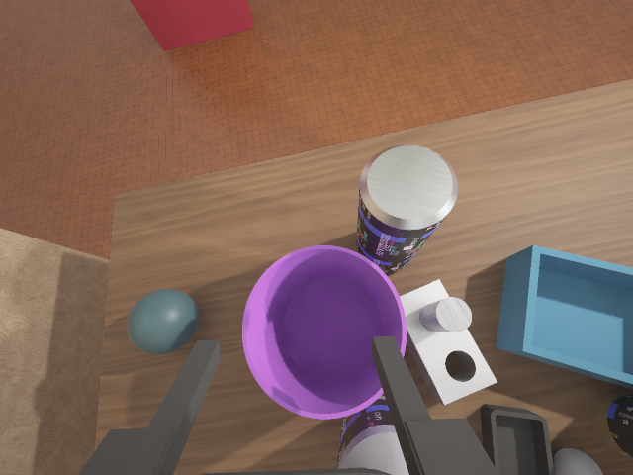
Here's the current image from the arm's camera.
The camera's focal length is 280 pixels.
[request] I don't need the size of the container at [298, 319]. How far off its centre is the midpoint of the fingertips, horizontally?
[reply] ~1.4 cm
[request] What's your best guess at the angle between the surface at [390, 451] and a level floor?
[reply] ~57 degrees
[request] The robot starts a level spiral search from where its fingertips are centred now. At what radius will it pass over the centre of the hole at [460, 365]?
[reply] ~10.7 cm
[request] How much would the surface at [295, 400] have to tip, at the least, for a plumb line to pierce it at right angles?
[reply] ~90 degrees
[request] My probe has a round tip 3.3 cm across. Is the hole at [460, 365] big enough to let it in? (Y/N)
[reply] N
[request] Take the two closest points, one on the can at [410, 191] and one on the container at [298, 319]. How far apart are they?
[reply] ~1.3 cm
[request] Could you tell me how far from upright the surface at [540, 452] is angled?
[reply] ~0 degrees
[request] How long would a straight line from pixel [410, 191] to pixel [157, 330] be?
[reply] ~21.8 cm
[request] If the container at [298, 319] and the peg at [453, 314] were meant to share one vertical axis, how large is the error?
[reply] ~8.3 cm
